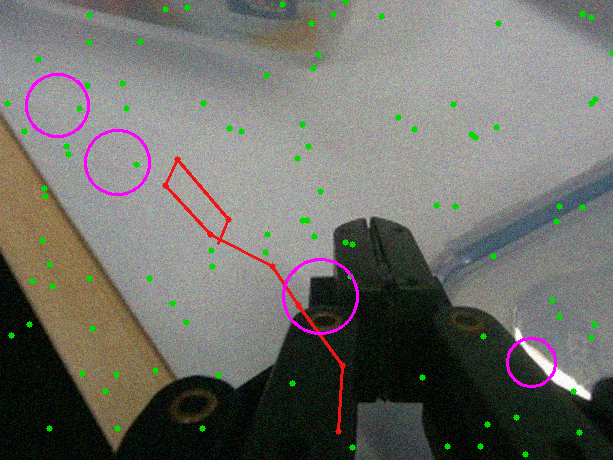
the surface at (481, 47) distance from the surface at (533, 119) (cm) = 4.6
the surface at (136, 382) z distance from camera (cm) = 14.4
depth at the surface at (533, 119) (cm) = 17.3
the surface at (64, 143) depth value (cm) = 18.4
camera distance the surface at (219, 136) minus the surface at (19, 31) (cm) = -3.2
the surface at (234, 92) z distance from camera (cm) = 18.9
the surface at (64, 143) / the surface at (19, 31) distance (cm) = 7.6
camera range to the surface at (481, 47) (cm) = 19.2
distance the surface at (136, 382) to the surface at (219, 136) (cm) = 10.0
